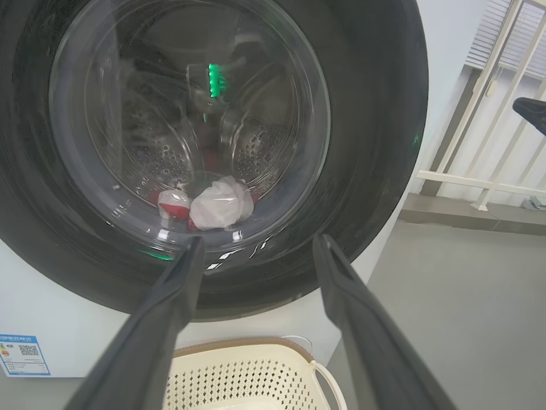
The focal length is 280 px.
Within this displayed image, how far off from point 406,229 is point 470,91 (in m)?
0.63

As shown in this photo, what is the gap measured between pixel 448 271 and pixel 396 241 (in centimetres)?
20.0

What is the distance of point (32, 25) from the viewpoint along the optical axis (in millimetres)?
206

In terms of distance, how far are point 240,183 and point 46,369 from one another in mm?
438

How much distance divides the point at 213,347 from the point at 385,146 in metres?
0.38

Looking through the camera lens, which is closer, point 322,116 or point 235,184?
point 322,116

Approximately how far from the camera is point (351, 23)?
243 millimetres

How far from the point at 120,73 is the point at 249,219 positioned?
0.24 meters

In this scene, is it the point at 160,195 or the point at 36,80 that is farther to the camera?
the point at 160,195

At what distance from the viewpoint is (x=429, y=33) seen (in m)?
0.29

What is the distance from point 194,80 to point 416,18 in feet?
0.77

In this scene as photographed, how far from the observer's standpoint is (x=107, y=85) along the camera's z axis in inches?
11.50

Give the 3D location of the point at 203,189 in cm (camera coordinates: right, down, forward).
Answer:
(-10.5, -2.3, 41.8)

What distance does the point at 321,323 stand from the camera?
486mm

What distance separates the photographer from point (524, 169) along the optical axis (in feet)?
4.38

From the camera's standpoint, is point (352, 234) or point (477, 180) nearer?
point (352, 234)

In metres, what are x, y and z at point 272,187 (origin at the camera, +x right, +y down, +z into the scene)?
(-0.001, -0.025, 0.404)

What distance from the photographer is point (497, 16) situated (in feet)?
3.29

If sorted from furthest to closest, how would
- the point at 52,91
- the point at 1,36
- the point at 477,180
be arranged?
the point at 477,180 → the point at 52,91 → the point at 1,36

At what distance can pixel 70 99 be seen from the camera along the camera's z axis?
26.7 cm

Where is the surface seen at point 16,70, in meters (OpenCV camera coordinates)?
(-0.227, -0.119, 0.219)

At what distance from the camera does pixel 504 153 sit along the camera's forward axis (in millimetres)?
1295

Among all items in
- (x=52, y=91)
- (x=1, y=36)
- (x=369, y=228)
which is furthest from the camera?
(x=369, y=228)
